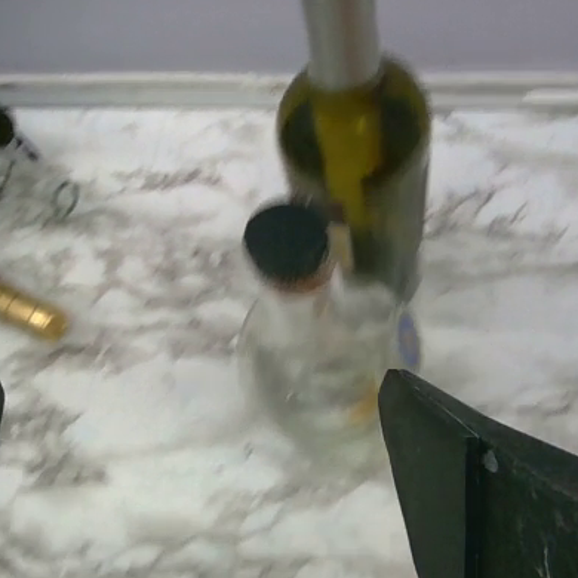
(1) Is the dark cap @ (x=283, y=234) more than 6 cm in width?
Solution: no
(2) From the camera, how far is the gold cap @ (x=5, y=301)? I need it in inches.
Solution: 19.1 in
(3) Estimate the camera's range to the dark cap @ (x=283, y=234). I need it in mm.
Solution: 211 mm
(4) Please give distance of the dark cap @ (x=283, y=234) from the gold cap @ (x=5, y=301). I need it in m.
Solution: 0.329 m
